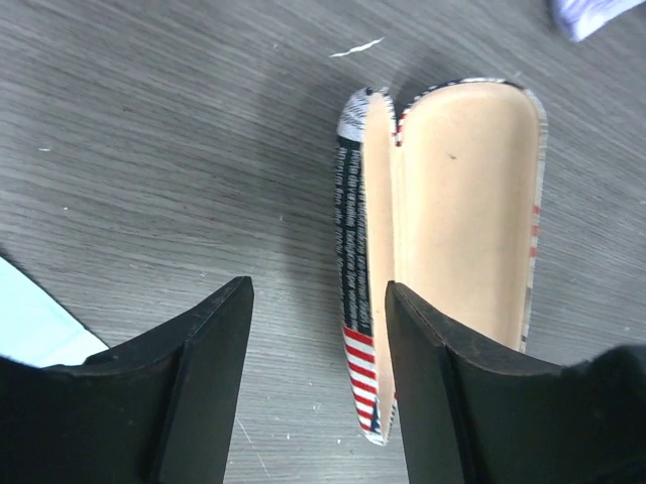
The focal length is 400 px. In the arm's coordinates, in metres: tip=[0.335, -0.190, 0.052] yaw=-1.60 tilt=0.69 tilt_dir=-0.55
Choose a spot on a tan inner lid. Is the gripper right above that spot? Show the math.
Tan inner lid: pixel (449, 196)
Where the gripper would land: (285, 255)
Gap right in the image: about 0.069 m
Gap up in the image: about 0.029 m
Image right, in the arm's axes = (cos(yaw), sin(yaw)) = (cos(-1.60), sin(-1.60)) = (-0.029, -1.000)
Image up, in the arm's axes = (-sin(yaw), cos(yaw)) = (1.000, -0.029)
Move = gap right * image right + gap up * image up = 0.069 * (-0.029, -1.000) + 0.029 * (1.000, -0.029) = (0.027, -0.070) m
Target = tip + move = (0.335, -0.190) + (0.027, -0.070) = (0.362, -0.260) m
Length of the move = sqrt(0.027^2 + (-0.070)^2) = 0.075 m
Lined up (within 0.02 m)? 0.075 >= 0.02, so no
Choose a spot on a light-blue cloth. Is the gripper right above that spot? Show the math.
Light-blue cloth: pixel (41, 335)
Where the gripper would land: (285, 255)
Gap right in the image: about -0.102 m
Gap up in the image: about -0.023 m
Image right, in the arm's axes = (cos(yaw), sin(yaw)) = (cos(-1.60), sin(-1.60)) = (-0.029, -1.000)
Image up, in the arm's axes = (-sin(yaw), cos(yaw)) = (1.000, -0.029)
Move = gap right * image right + gap up * image up = -0.102 * (-0.029, -1.000) + (-0.023) * (1.000, -0.029) = (-0.020, 0.103) m
Target = tip + move = (0.335, -0.190) + (-0.020, 0.103) = (0.315, -0.087) m
Length of the move = sqrt((-0.020)^2 + 0.103^2) = 0.105 m
Lined up (within 0.02 m)? 0.105 >= 0.02, so no
